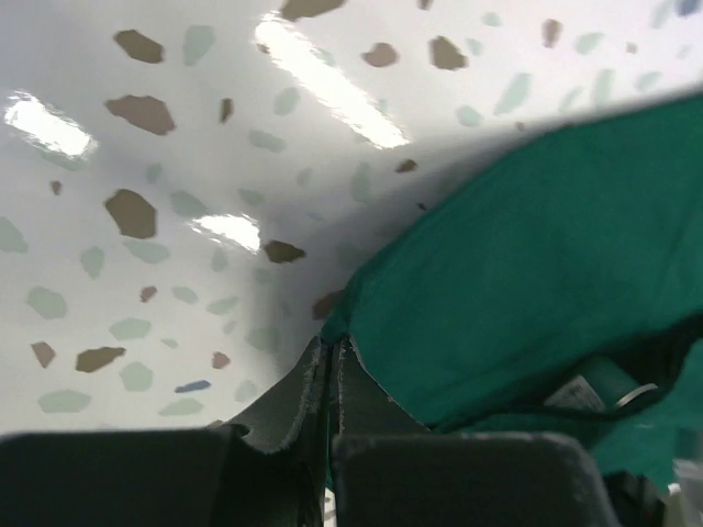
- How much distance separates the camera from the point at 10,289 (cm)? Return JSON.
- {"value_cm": 15.5}
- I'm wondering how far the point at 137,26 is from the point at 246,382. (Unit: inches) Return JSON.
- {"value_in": 6.4}
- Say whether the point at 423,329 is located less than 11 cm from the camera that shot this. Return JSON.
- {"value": false}
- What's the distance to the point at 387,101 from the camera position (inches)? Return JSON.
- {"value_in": 6.8}
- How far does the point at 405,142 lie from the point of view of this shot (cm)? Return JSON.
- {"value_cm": 18.4}
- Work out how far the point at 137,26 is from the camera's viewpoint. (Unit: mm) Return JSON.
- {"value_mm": 130}
